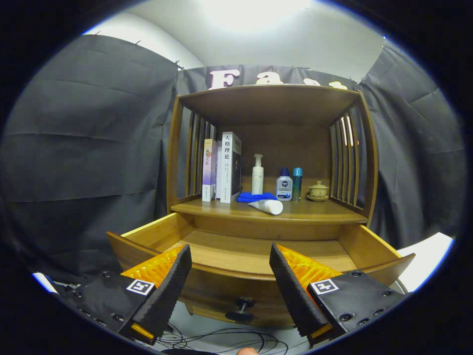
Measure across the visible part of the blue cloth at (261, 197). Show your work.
Actual size ≈ 12.9 cm
Opposite edges: (238, 197), (275, 197)
Apparent size = 275 - 238 = 37 px
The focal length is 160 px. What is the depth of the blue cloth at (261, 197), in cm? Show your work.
Depth = focal length × actual size / apparent size = 160 × 12.9 / 37 = 55.8 cm
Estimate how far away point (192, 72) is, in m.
1.330
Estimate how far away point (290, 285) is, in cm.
7.8
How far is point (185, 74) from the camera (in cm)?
131.7
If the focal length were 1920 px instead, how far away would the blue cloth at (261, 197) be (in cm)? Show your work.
Depth = focal length × actual size / apparent size = 1920 × 12.9 / 37 = 669.4 cm
